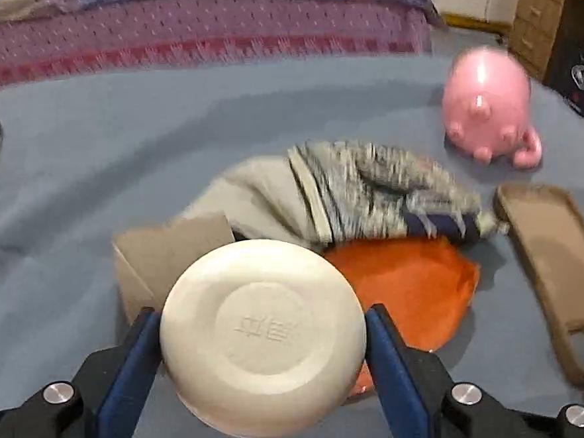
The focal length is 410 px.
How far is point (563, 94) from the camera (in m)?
1.592
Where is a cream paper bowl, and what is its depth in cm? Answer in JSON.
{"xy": [261, 375], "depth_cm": 10.1}
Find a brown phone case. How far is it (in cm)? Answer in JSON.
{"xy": [569, 275], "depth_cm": 19.9}
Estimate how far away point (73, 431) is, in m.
0.065
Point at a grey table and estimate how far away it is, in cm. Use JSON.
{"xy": [49, 163], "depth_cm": 28.0}
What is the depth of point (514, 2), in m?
2.196
